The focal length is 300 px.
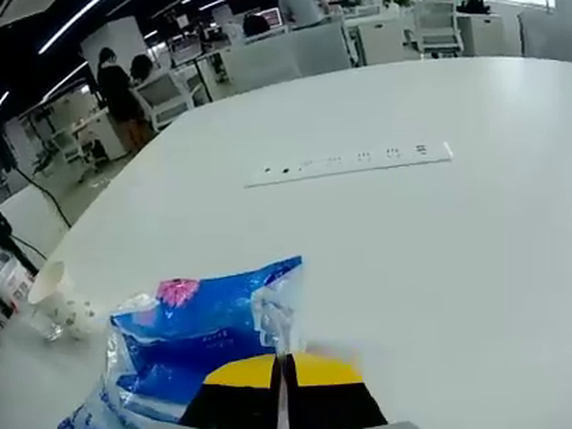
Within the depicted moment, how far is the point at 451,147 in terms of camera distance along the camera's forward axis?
0.361 meters

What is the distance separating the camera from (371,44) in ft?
8.253

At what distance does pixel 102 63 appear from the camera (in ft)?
8.949

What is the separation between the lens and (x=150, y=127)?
10.508 feet

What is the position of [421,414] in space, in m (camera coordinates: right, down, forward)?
(0.089, 0.128, 0.144)

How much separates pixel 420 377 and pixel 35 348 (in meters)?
0.473

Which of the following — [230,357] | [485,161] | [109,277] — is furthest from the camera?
[109,277]

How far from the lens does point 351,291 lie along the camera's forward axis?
241mm

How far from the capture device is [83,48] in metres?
3.382

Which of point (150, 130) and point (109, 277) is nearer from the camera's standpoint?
point (109, 277)

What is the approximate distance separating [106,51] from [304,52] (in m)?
3.210

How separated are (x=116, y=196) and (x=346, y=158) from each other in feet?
1.629

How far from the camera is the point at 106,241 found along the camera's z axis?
0.440m

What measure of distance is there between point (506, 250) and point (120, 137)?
4184mm

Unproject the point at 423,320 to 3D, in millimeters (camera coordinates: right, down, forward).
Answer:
(105, 80, 198)

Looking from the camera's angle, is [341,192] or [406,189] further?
[341,192]

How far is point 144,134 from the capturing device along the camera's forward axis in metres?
3.245

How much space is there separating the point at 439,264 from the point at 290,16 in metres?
2.781

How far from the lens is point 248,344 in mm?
137

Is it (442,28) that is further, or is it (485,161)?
(442,28)

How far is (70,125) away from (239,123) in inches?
181.53

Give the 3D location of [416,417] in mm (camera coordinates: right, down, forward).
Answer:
(85, 129, 144)

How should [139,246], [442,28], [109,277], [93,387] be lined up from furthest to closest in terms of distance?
[442,28]
[139,246]
[109,277]
[93,387]
